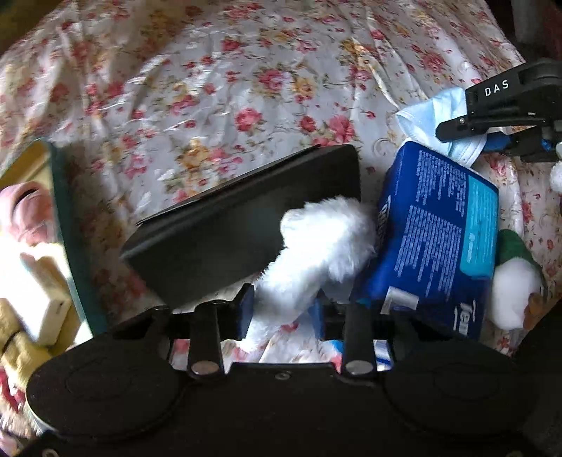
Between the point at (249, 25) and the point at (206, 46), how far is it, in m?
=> roughly 0.063 m
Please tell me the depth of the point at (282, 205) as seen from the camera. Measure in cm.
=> roughly 15.8 cm
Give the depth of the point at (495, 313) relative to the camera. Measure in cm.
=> roughly 13.4 cm
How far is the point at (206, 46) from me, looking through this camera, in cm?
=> roughly 23.2 cm
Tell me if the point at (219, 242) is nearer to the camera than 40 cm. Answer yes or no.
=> yes
